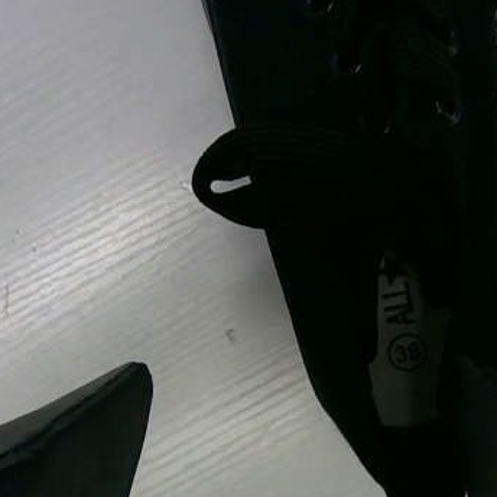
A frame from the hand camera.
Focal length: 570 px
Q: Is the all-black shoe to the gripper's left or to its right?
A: right
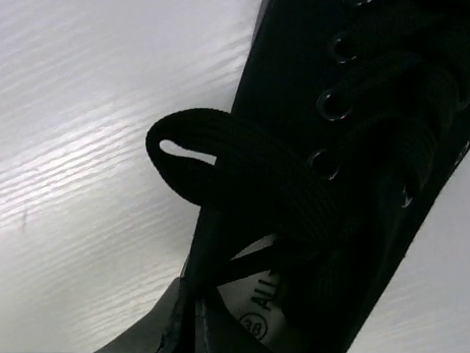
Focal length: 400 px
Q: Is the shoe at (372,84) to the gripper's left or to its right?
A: right
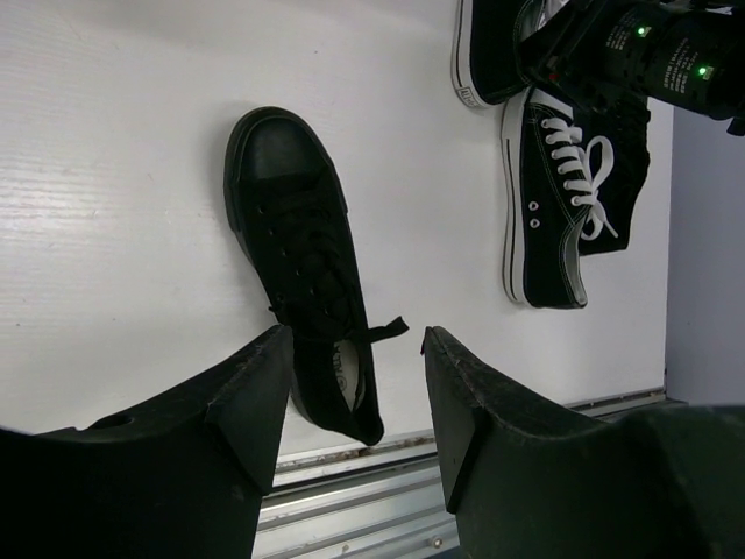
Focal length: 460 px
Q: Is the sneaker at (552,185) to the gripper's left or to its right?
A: right
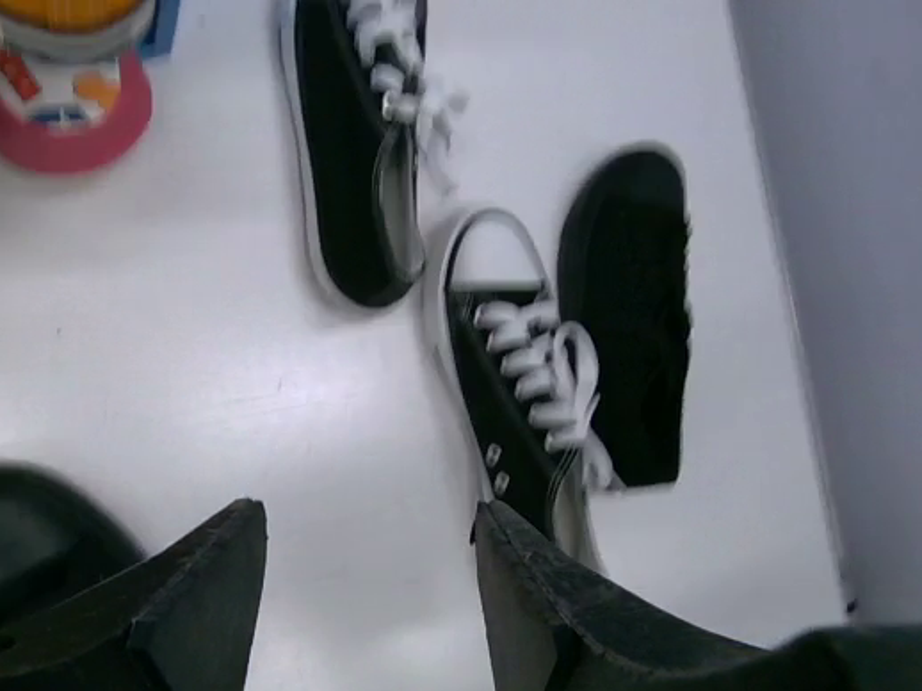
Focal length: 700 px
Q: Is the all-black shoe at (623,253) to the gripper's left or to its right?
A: right
